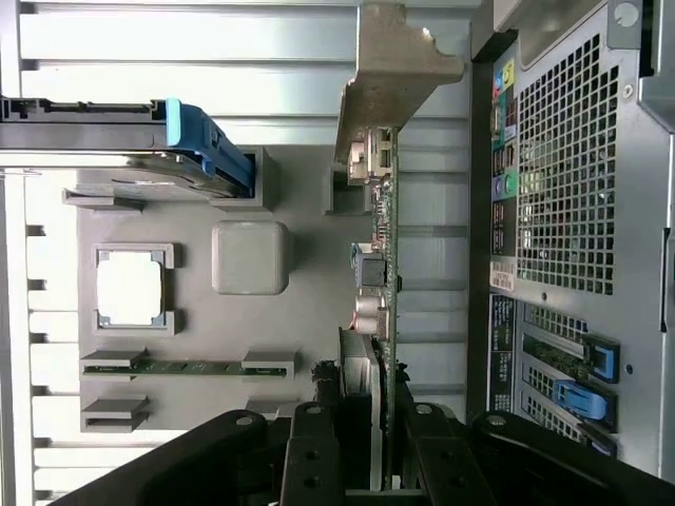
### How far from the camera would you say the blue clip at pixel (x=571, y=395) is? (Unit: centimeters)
18.0cm

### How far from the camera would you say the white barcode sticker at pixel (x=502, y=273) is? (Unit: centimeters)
27.1cm

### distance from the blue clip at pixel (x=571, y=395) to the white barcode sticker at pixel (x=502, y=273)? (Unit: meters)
0.105m

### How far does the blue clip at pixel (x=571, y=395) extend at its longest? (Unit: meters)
0.025m

